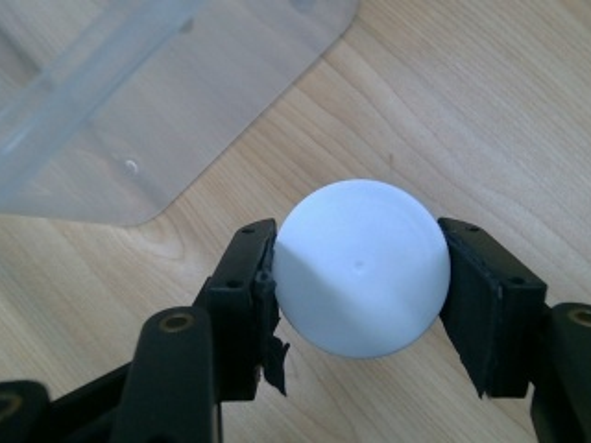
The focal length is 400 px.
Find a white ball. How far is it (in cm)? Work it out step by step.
Pixel: (362, 268)
Opposite edges: (361, 179), (361, 357)
Size in the image = 357 - 179 = 178 px
Actual size ≈ 3.5 cm
Depth = focal length × actual size / size in the image = 400 × 3.5 / 178 = 7.9 cm
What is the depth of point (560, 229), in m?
0.18
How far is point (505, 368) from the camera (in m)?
0.07
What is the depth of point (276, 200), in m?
0.19
